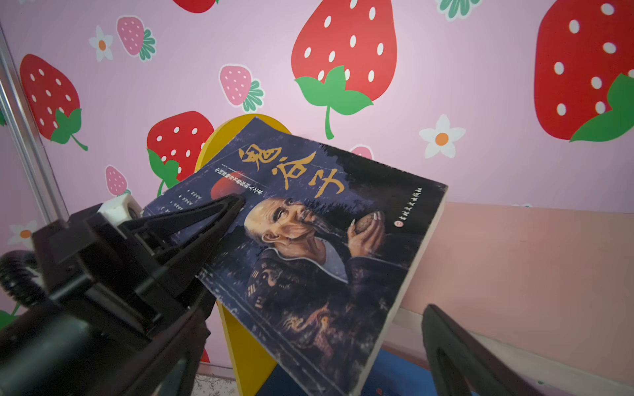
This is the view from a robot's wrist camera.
Is the gripper lined up with the tilted book @ <326, 247> to within 1 in? Answer yes or no. Yes.
How far ahead of the fingertips is the pink board @ <532, 267>, measured along the gripper's pointing direction? 1.9 in.
Tool tip moves 4 in along its heading. Still short of the tilted book @ <326, 247> afterwards? Answer yes or no. No.
can u tell if the pink board @ <532, 267> is left or right of gripper Right.
